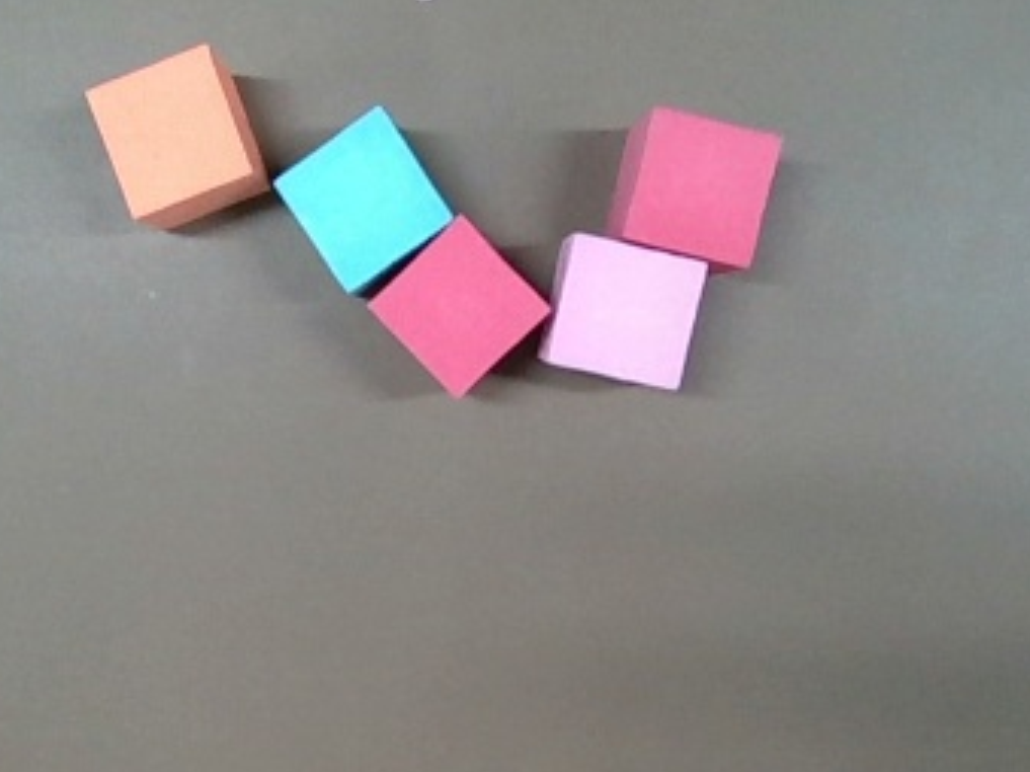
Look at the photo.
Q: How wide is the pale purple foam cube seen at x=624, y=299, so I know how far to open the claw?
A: Looks like 2.6 in.
